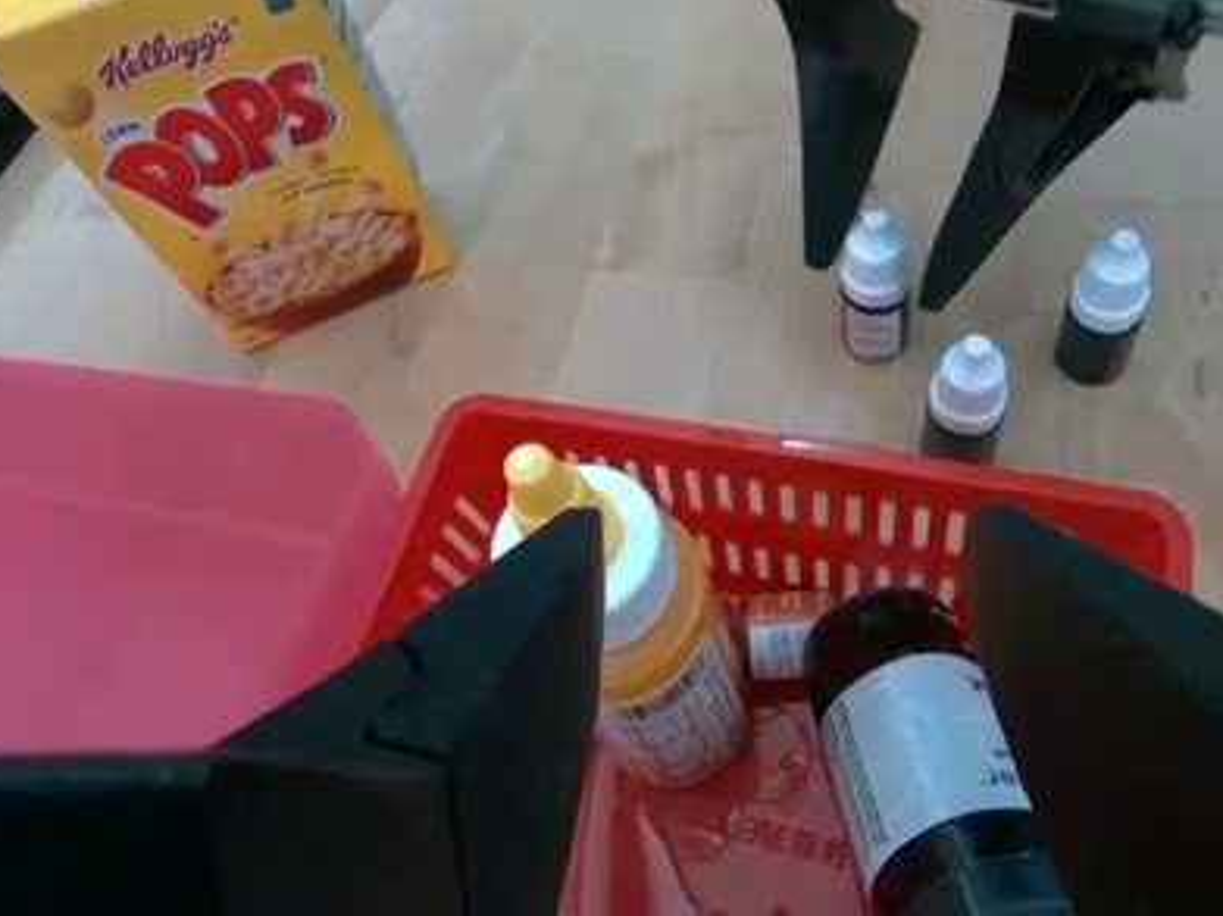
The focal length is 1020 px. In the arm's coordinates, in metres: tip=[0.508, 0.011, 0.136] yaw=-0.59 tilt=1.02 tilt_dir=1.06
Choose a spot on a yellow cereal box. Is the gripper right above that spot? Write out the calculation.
Yellow cereal box: pixel (167, 35)
Spot straight below the gripper: (820, 836)
Gap right in the picture: about -0.135 m
Gap up in the picture: about 0.151 m
Picture right, in the arm's axes = (cos(yaw), sin(yaw)) = (cos(-0.59), sin(-0.59)) = (0.831, -0.556)
Picture up, in the arm's axes = (-sin(yaw), cos(yaw)) = (0.556, 0.831)
Move = gap right * picture right + gap up * picture up = -0.135 * (0.831, -0.556) + 0.151 * (0.556, 0.831) = (-0.028, 0.201) m
Goal = tip + move = (0.508, 0.011) + (-0.028, 0.201) = (0.480, 0.212) m
Length of the move = sqrt((-0.028)^2 + 0.201^2) = 0.203 m
Lined up (within 0.02 m)? 0.203 >= 0.02, so no
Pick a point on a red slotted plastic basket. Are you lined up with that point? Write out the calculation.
Red slotted plastic basket: pixel (814, 514)
Spot straight below the gripper: (820, 836)
Gap right in the picture: about 0.004 m
Gap up in the picture: about 0.055 m
Picture right, in the arm's axes = (cos(yaw), sin(yaw)) = (cos(-0.59), sin(-0.59)) = (0.831, -0.556)
Picture up, in the arm's axes = (-sin(yaw), cos(yaw)) = (0.556, 0.831)
Move = gap right * picture right + gap up * picture up = 0.004 * (0.831, -0.556) + 0.055 * (0.556, 0.831) = (0.034, 0.043) m
Goal = tip + move = (0.508, 0.011) + (0.034, 0.043) = (0.542, 0.054) m
Length of the move = sqrt(0.034^2 + 0.043^2) = 0.055 m
Lined up (within 0.02 m)? 0.055 >= 0.02, so no
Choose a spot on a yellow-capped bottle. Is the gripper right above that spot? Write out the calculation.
Yellow-capped bottle: pixel (674, 692)
Spot straight below the gripper: (820, 836)
Gap right in the picture: about -0.022 m
Gap up in the picture: about 0.010 m
Picture right, in the arm's axes = (cos(yaw), sin(yaw)) = (cos(-0.59), sin(-0.59)) = (0.831, -0.556)
Picture up, in the arm's axes = (-sin(yaw), cos(yaw)) = (0.556, 0.831)
Move = gap right * picture right + gap up * picture up = -0.022 * (0.831, -0.556) + 0.010 * (0.556, 0.831) = (-0.013, 0.021) m
Goal = tip + move = (0.508, 0.011) + (-0.013, 0.021) = (0.495, 0.032) m
Length of the move = sqrt((-0.013)^2 + 0.021^2) = 0.025 m
Lined up (within 0.02 m)? 0.025 >= 0.02, so no
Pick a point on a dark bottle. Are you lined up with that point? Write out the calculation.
Dark bottle: pixel (1111, 279)
Spot straight below the gripper: (820, 836)
Gap right in the picture: about 0.077 m
Gap up in the picture: about 0.107 m
Picture right, in the arm's axes = (cos(yaw), sin(yaw)) = (cos(-0.59), sin(-0.59)) = (0.831, -0.556)
Picture up, in the arm's axes = (-sin(yaw), cos(yaw)) = (0.556, 0.831)
Move = gap right * picture right + gap up * picture up = 0.077 * (0.831, -0.556) + 0.107 * (0.556, 0.831) = (0.123, 0.046) m
Goal = tip + move = (0.508, 0.011) + (0.123, 0.046) = (0.631, 0.057) m
Length of the move = sqrt(0.123^2 + 0.046^2) = 0.131 m
Lined up (within 0.02 m)? 0.131 >= 0.02, so no
